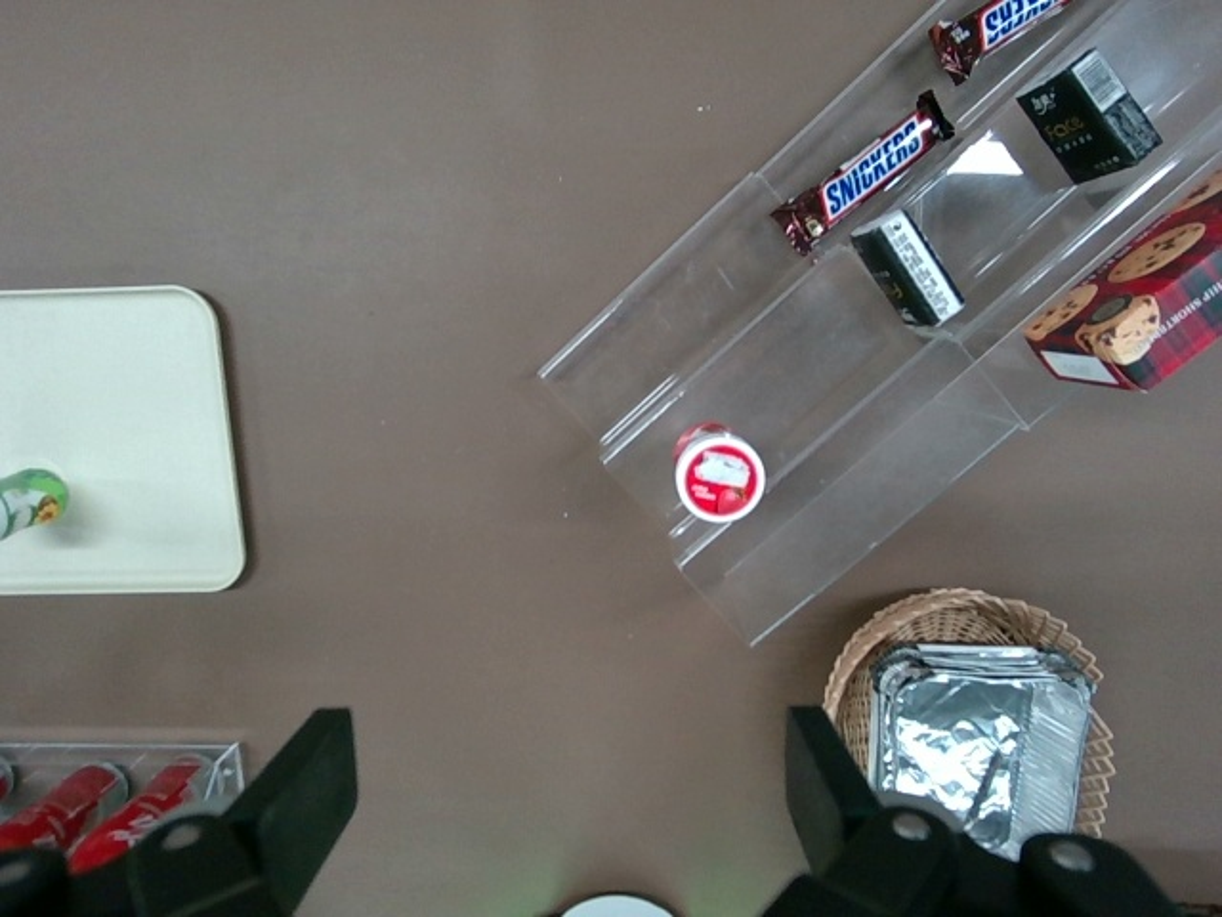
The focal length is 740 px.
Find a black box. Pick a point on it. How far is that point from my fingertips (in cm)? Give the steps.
Where the fingertips would meet: at (573, 712), depth ≈ 15.5 cm
Black box: at (1089, 119), depth ≈ 43.9 cm
Forward = object depth - fingertip depth = 43.9 - 15.5 = 28.4 cm
Right of the fingertips ≈ 29.3 cm
Down from the fingertips ≈ -25.9 cm
Straight-line distance = √(forward² + right² + down²) = √(28.4² + 29.3² + (-25.9)²) = 48.3 cm
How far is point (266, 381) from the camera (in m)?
0.626
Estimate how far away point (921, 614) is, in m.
0.587
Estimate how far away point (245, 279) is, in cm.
61.1
